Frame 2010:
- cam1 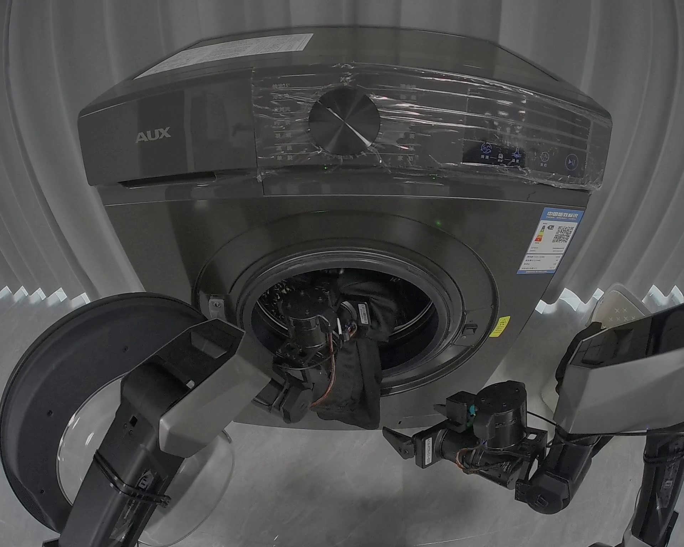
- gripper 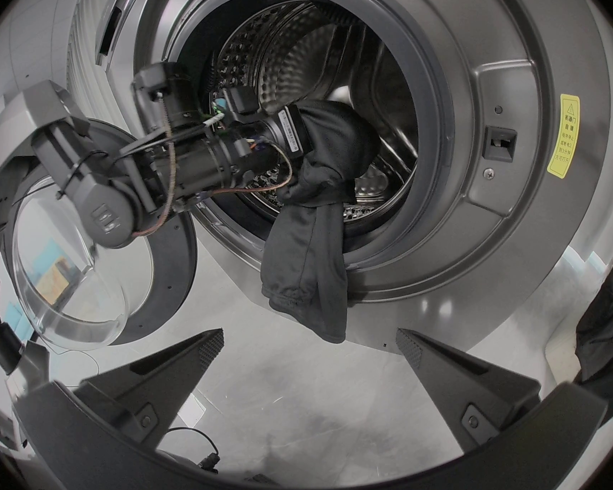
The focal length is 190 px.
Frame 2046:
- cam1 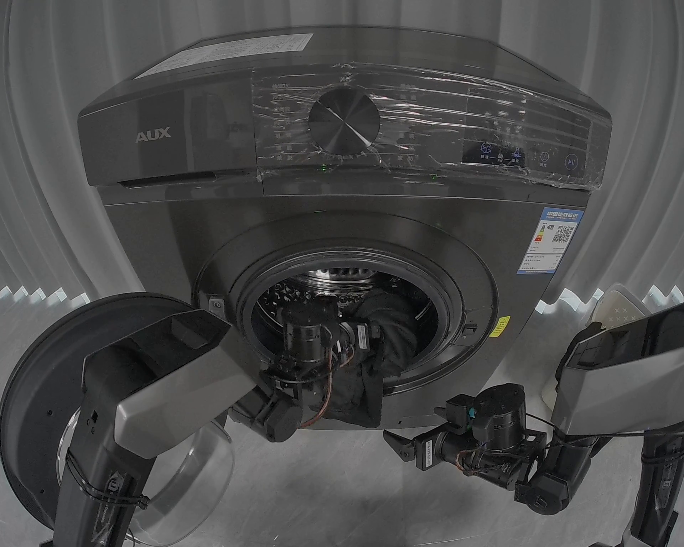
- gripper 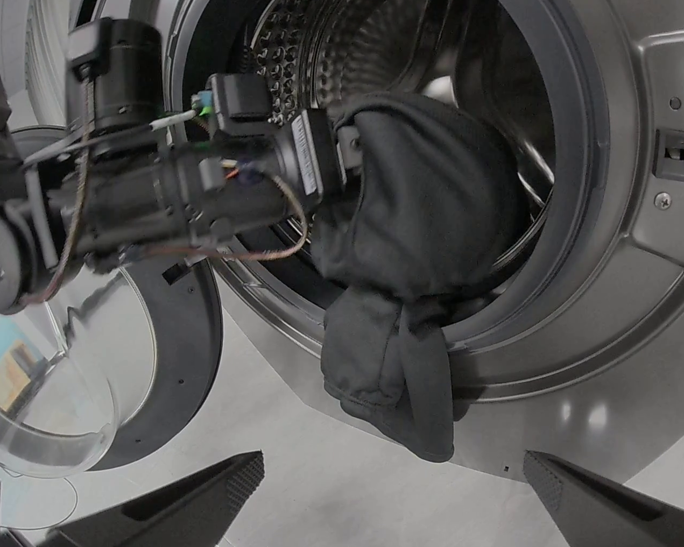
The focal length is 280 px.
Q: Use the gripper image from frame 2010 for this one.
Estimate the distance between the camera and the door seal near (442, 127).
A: 8.4 cm, roughly.
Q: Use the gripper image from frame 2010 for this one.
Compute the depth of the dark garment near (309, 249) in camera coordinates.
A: That's 24.1 cm.
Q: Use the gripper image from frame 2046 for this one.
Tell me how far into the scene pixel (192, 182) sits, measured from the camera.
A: About 12.9 cm from the camera.
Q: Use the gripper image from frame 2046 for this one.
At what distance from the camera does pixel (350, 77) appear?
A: Depth: 42.0 cm.
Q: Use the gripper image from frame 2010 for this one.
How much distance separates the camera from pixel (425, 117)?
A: 8.6 cm, roughly.
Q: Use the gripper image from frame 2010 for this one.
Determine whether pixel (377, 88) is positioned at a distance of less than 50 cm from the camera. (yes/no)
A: Yes.
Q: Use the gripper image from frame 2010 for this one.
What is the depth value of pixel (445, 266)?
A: The camera is 16.1 cm from pixel (445, 266).
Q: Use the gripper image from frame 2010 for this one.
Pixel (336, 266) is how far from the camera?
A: I'd estimate 22.5 cm.
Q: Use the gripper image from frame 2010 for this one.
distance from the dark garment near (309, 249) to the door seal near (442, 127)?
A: approx 19.2 cm
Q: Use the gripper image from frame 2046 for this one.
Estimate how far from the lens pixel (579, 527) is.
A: Close to 4.1 cm.
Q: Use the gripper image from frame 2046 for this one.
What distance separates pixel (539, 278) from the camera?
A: Approximately 13.0 cm.
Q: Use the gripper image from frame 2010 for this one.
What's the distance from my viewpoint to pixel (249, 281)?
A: 43.5 cm or so.
